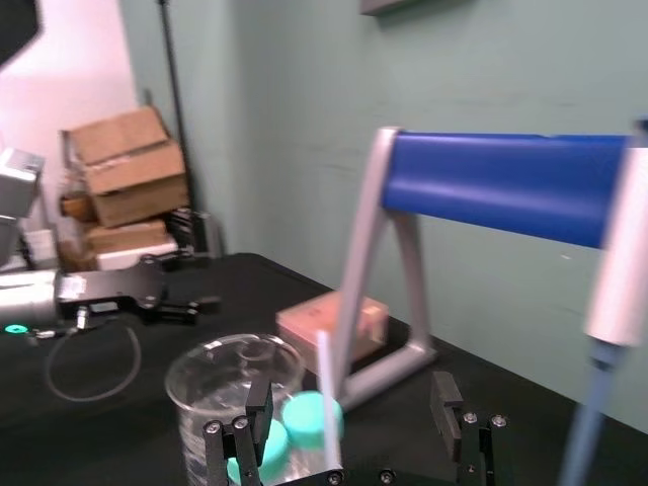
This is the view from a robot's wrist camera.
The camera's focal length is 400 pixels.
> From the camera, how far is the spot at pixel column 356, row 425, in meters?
It's about 0.386 meters away.
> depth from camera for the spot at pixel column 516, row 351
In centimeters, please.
Its depth is about 75.6 centimeters.
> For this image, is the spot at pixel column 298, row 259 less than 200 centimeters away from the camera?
yes
